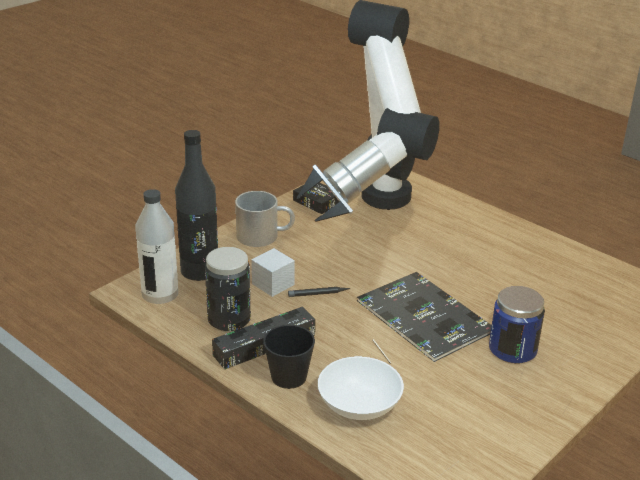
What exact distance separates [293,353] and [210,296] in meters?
0.187

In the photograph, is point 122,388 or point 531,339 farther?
point 122,388

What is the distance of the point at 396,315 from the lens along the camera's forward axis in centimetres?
179.8

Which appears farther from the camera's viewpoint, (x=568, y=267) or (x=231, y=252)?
(x=568, y=267)

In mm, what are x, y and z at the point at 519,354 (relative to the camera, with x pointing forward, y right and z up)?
(1685, 347, -199)

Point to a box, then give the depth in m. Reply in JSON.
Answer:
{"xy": [316, 198], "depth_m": 2.118}

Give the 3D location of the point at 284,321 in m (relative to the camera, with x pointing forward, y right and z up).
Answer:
(1.728, -0.063, -0.145)

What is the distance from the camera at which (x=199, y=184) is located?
1.793 metres

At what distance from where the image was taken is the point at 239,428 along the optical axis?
2405mm

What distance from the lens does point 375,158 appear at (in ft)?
5.852

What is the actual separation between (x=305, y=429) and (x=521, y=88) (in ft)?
9.702

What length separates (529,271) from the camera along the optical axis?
1.946 metres

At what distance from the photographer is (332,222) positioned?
2.089 metres

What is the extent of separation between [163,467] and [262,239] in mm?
875

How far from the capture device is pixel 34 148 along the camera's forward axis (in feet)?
11.940

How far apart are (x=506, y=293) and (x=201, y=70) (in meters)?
2.875

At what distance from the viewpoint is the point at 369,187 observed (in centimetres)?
215.0

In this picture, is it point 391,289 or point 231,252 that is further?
point 391,289
